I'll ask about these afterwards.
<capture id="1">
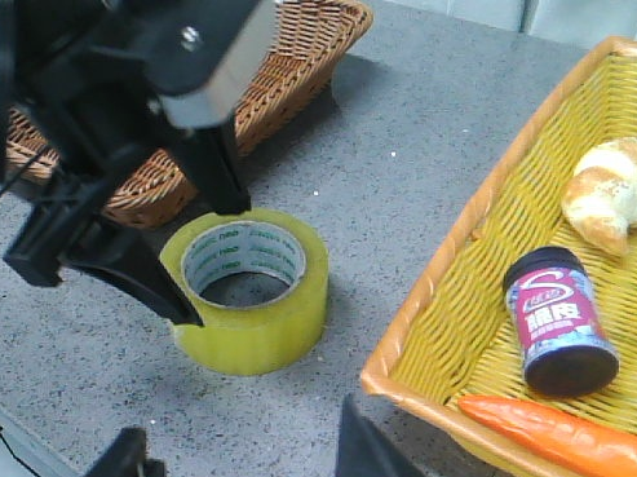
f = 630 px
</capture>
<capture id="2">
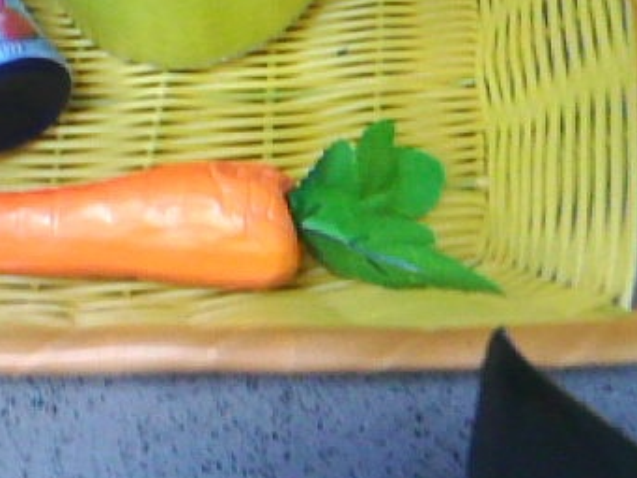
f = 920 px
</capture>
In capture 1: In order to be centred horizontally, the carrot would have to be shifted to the left.
